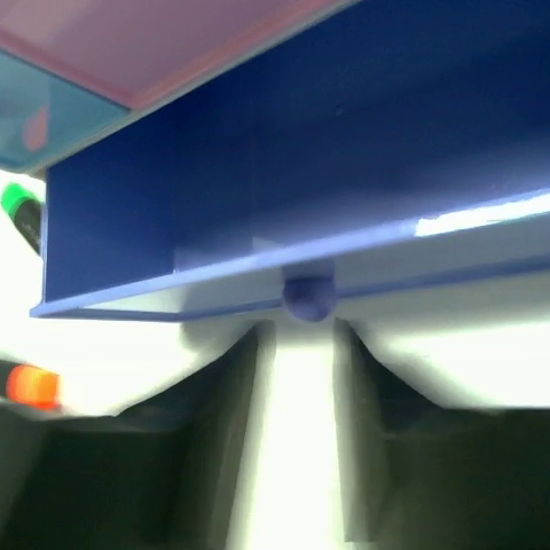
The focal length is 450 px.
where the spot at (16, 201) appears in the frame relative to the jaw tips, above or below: above
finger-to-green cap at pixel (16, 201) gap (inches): 12.1
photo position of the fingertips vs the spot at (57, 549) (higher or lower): higher
